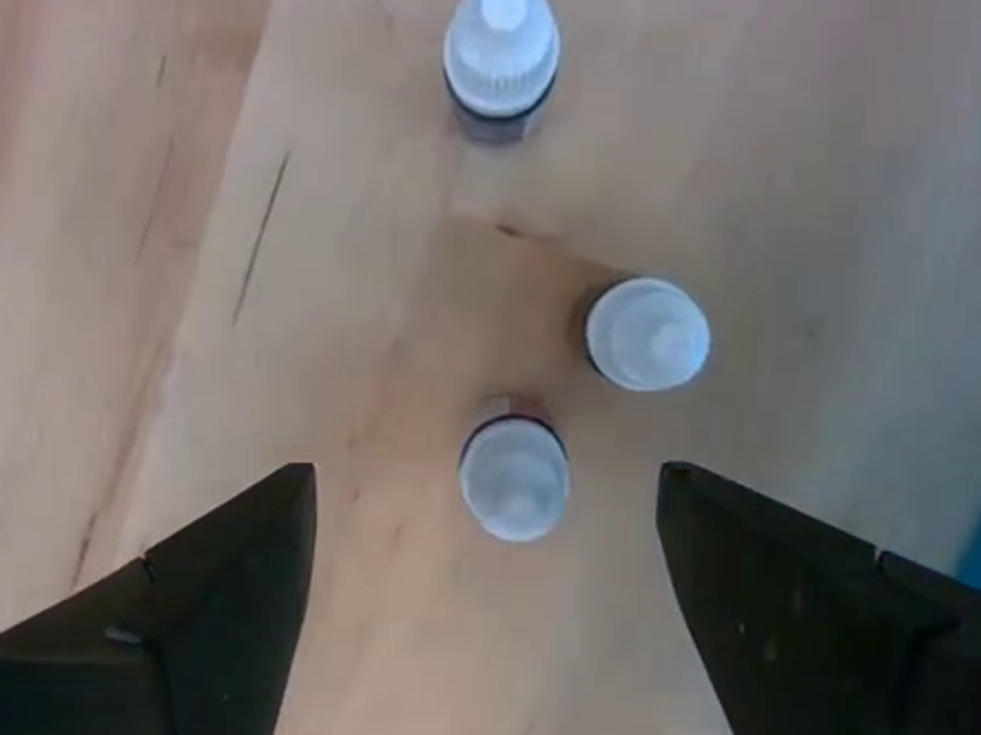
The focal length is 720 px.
The planar move that aligns the end effector with the small bottle at (499, 40) is 2 millimeters to the left and 65 millimeters up.
Looking down the gripper's axis, the fingertips are behind the small bottle at (499, 40) by 12 millimeters.
